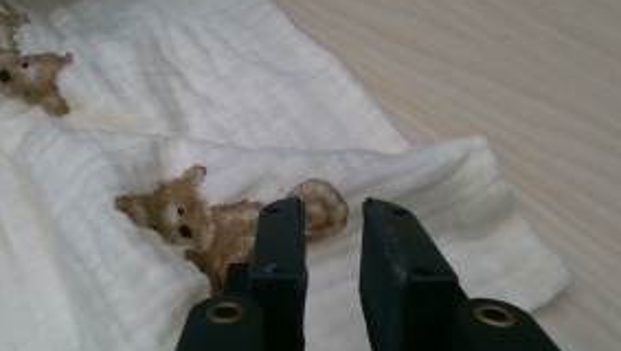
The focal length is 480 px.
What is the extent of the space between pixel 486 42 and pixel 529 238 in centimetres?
10.1

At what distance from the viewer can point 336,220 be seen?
144 millimetres

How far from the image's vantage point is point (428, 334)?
0.238ft

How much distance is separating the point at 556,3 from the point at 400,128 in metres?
0.115

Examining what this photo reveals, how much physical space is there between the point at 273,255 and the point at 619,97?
0.632 ft

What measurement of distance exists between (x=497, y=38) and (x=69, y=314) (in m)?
0.214

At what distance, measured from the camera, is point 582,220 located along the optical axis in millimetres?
174

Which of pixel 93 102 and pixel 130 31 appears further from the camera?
pixel 130 31

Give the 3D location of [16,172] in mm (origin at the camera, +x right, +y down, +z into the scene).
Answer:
(-119, -1, 185)

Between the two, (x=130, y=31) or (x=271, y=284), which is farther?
(x=130, y=31)

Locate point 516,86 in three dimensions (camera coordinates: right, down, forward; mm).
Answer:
(88, -38, 211)

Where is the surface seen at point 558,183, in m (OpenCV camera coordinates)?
(0.092, 0.003, 0.183)

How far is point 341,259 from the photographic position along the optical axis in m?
0.153

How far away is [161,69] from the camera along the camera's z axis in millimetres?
216

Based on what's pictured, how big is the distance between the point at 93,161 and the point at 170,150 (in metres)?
0.027

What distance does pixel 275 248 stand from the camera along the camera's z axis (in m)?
0.080

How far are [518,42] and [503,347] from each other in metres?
0.197

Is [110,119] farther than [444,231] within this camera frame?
Yes

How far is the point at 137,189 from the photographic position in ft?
0.521

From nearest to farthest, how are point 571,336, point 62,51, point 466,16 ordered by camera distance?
point 571,336 < point 62,51 < point 466,16

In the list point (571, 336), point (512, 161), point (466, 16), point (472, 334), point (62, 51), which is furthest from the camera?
point (466, 16)

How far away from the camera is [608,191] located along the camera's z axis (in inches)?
7.11

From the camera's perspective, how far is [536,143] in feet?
0.635
